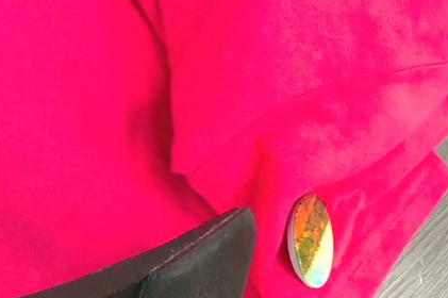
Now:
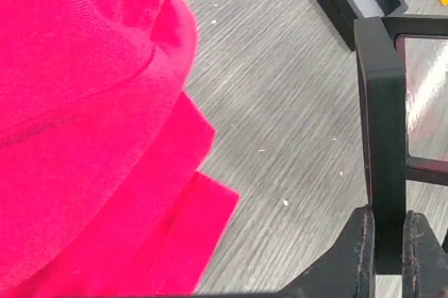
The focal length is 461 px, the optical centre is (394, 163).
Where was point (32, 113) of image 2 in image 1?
[404, 66]
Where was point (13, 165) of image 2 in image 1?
[377, 98]
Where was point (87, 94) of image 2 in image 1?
[431, 63]
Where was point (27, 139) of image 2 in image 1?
[388, 83]
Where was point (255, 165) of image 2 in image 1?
out of view
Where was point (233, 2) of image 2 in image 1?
out of view
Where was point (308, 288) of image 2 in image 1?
on the gripper
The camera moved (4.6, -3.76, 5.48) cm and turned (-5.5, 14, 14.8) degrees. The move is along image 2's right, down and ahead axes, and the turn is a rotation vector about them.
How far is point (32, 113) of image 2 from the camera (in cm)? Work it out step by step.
Match in image 1: (404, 66)
Lens distortion: too large to triangulate
Depth by eye ≈ 12.5 cm
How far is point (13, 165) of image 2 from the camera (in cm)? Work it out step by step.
Match in image 1: (377, 98)
Lens distortion: too large to triangulate
Depth by eye ≈ 13.0 cm
